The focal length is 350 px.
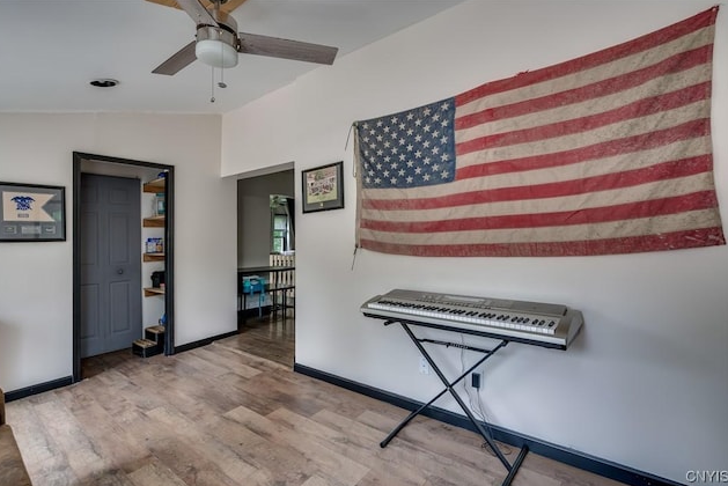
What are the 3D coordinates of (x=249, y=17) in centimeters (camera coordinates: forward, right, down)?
(224, -73, -144)

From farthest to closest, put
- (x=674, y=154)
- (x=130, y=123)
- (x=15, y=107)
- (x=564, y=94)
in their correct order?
(x=130, y=123) > (x=15, y=107) > (x=564, y=94) > (x=674, y=154)

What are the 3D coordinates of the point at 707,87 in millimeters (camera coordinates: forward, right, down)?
(1581, 1542, -699)

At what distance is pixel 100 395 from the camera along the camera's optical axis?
9.40 ft

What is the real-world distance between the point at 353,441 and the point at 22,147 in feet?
11.2

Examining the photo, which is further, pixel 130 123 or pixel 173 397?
pixel 130 123

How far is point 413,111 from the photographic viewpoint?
251 centimetres

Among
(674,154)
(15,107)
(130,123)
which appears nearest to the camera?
(674,154)

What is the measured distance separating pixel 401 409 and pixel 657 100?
2.41m

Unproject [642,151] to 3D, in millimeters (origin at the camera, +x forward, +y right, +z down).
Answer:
(1702, 1348, -445)

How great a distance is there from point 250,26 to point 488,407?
9.73 feet

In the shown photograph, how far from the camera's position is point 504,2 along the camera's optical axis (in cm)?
216

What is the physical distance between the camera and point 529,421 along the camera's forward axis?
6.93 ft

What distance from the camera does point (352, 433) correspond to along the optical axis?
2304 mm

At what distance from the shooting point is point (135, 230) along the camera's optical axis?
160 inches

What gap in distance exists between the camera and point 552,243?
197 cm

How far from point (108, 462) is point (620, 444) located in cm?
283

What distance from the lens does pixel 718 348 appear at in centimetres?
162

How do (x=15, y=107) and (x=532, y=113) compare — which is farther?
(x=15, y=107)

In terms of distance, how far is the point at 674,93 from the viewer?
1.64 meters

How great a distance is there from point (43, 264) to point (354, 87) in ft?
9.91

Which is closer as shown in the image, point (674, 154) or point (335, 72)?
point (674, 154)

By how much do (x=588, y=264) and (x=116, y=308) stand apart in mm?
4543
